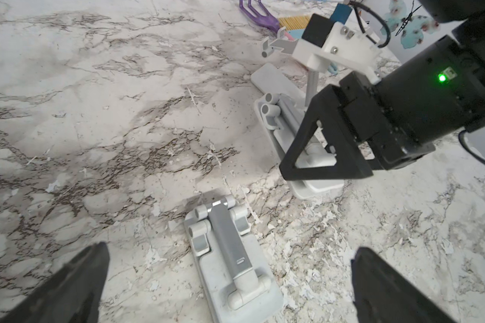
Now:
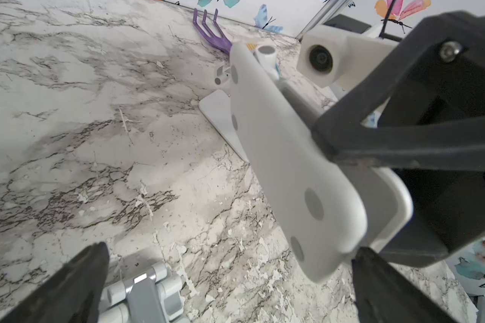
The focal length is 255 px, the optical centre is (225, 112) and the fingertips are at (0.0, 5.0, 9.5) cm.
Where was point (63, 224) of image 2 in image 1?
[160, 169]
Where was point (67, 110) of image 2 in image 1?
[152, 92]
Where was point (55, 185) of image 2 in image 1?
[151, 144]
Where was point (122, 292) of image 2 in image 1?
[205, 211]
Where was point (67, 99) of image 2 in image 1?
[151, 84]
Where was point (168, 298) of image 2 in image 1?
[238, 220]
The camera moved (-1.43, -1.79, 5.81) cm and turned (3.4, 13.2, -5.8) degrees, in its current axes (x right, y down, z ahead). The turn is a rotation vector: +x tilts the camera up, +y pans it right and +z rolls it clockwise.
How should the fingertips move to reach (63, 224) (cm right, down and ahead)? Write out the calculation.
Same point in image 1: (160, 169)
Lens distortion: small
Without the rotation = (160, 169) rotated by (-3.4, -13.2, 5.8) degrees = (84, 181)
Parallax in y = 181 - 224 = -43 px
Pixels from centre = 181 - 112 = 69 px
Depth = (focal length · move down - pixels from centre · move ahead) / parallax = (255 · (-1.79) - 69 · 5.81) / (-43) = (-456.45 - 400.89) / (-43) = -857.34 / (-43) = 19.9 cm
Right of the camera ≈ -12.7 cm
Down from the camera ≈ 8.2 cm
From the fingertips = (right, down, depth) - fingertips = (-12.7, 8.2, 19.9) - (0.0, 5.0, 9.5) = (-12.7, 3.2, 10.4) cm
Is that point where the fingertips would close? no
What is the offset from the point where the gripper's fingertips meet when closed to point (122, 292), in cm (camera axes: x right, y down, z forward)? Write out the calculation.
Same point in image 1: (205, 211)
Lens distortion: small
Without the rotation = (205, 211) rotated by (-3.4, -13.2, 5.8) degrees = (131, 229)
Parallax in y = 229 - 292 = -63 px
Pixels from centre = 229 - 112 = 117 px
Depth = (focal length · move down - pixels from centre · move ahead) / parallax = (255 · (-1.79) - 117 · 5.81) / (-63) = (-456.45 - 679.77) / (-63) = -1136.22 / (-63) = 18.0 cm
Right of the camera ≈ -7.3 cm
Down from the camera ≈ 11.9 cm
From the fingertips = (right, down, depth) - fingertips = (-7.3, 11.9, 18.0) - (0.0, 5.0, 9.5) = (-7.3, 6.9, 8.5) cm
Is that point where the fingertips would close? no
